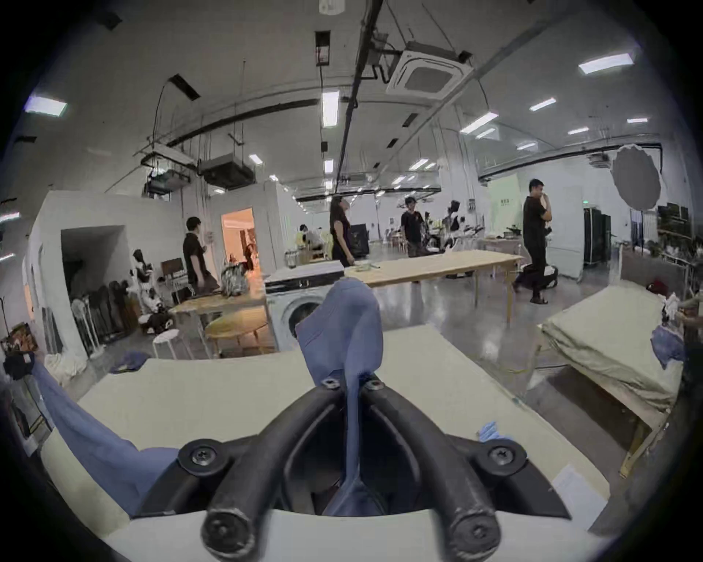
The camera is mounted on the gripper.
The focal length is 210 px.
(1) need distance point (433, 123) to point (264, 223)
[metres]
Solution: 6.4 metres
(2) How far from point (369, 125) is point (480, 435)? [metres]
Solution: 8.6 metres
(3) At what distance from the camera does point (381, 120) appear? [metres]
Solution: 6.1 metres
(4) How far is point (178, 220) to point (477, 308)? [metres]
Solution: 7.6 metres
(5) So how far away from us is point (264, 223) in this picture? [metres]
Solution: 5.9 metres
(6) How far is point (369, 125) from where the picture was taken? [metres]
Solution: 6.3 metres
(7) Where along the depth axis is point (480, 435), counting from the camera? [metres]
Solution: 0.4 metres
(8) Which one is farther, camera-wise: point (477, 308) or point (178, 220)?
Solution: point (178, 220)
